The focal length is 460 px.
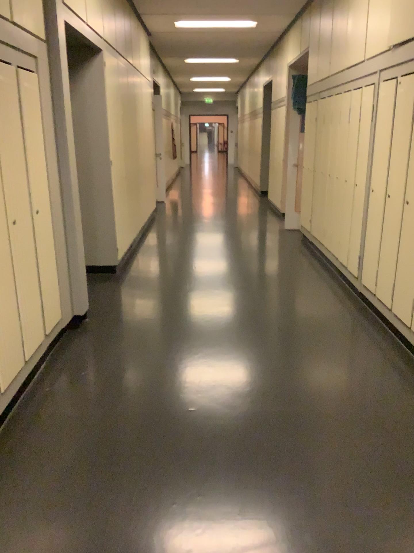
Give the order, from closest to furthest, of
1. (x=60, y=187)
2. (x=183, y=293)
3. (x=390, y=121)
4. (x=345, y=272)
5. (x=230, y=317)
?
(x=60, y=187) → (x=390, y=121) → (x=230, y=317) → (x=183, y=293) → (x=345, y=272)

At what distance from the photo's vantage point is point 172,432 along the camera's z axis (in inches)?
89.6

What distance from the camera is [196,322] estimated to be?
3.60 m

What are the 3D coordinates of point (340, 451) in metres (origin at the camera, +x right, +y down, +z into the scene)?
(0.62, 0.83, 2.12)

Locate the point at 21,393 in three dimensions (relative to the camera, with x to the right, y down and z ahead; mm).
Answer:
(-1011, 671, 2520)

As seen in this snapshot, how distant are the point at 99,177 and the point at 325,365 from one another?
110 inches

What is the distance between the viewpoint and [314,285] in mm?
4430

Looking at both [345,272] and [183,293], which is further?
[345,272]

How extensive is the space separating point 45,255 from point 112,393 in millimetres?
932

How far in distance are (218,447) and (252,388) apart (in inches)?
21.8

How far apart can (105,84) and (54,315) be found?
2449 millimetres

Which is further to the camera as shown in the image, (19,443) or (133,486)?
(19,443)

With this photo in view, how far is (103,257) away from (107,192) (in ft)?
2.19

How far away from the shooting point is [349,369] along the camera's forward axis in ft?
9.36

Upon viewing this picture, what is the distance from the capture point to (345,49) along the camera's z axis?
163 inches

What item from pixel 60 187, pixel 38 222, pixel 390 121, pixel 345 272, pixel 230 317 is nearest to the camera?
pixel 38 222

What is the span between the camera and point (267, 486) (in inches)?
75.8

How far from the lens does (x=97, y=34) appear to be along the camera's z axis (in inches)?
156

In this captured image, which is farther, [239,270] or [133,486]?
[239,270]

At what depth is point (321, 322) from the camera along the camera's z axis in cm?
358

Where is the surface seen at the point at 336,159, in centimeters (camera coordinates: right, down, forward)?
(131, -111, 464)

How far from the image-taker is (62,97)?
3000mm

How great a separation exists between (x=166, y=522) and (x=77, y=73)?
385cm
